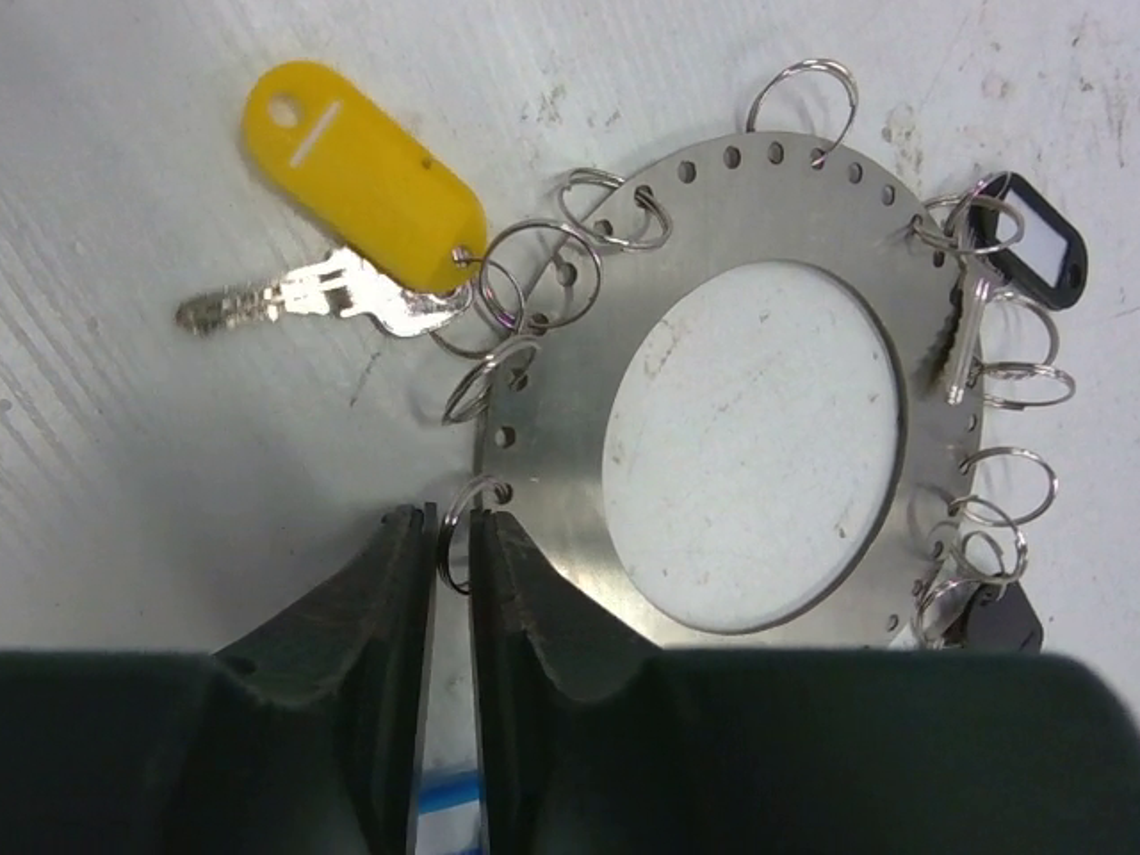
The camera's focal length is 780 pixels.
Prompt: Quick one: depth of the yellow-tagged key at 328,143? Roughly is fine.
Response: 13 centimetres

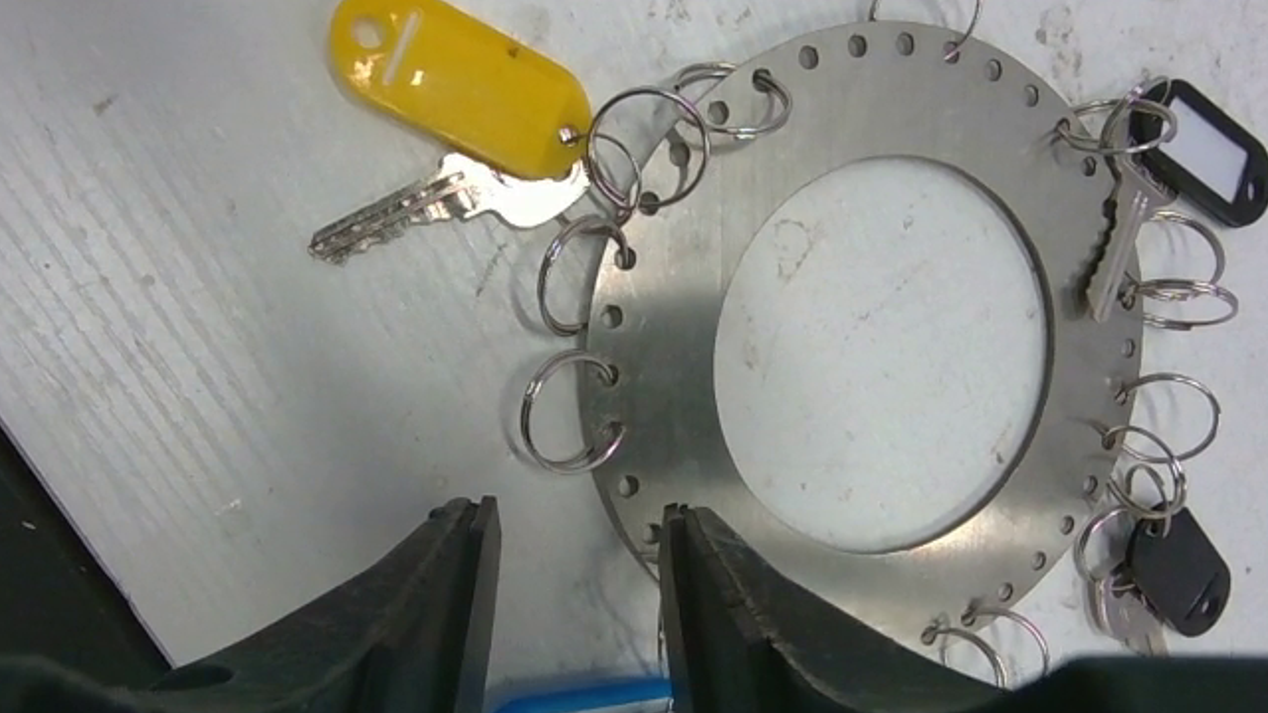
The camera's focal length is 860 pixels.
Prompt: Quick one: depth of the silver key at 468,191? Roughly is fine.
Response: 16 centimetres

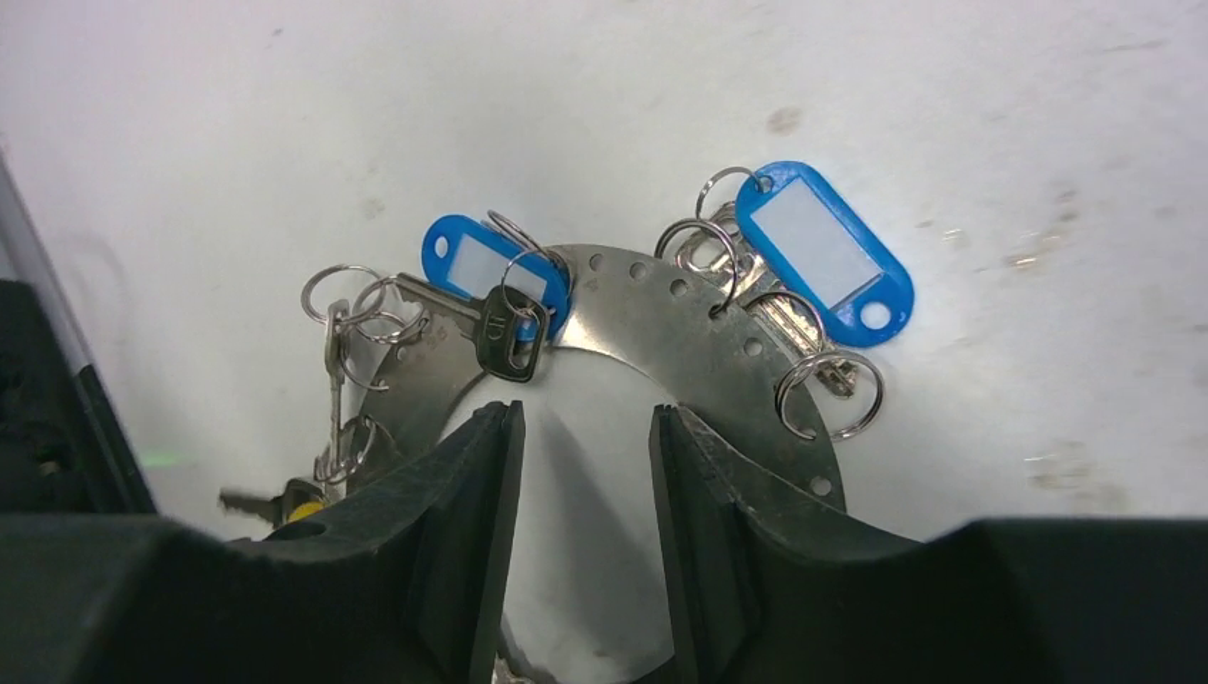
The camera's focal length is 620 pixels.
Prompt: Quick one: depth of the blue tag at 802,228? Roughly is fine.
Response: 14 centimetres

